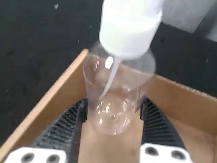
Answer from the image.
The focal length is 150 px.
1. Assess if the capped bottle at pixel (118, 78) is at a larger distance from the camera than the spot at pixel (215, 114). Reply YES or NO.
NO
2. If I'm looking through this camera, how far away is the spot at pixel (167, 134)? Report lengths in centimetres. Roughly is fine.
9
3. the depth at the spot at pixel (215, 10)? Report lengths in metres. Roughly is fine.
0.31
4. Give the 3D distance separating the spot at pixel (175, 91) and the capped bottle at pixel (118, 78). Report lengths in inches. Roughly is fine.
3
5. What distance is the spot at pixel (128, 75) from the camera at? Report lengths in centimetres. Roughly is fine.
8
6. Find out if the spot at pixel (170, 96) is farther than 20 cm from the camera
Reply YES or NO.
NO
